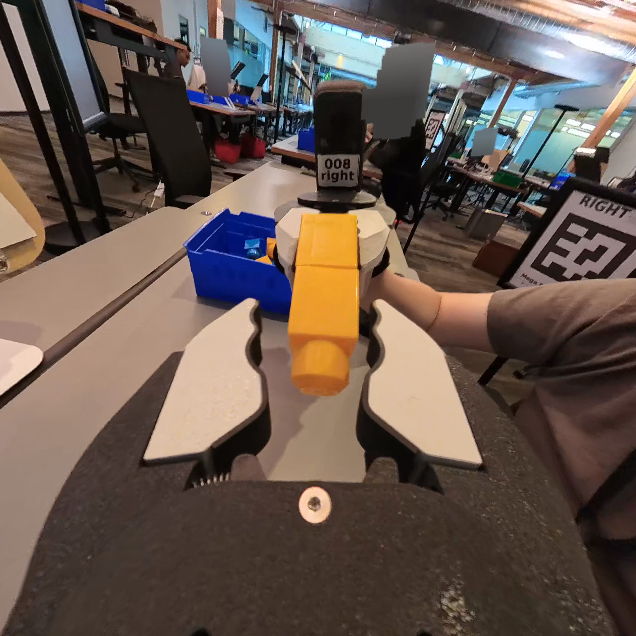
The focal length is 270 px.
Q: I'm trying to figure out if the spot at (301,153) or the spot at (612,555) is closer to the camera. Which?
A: the spot at (612,555)
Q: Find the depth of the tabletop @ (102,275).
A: 475 mm
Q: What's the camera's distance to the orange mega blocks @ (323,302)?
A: 128 mm
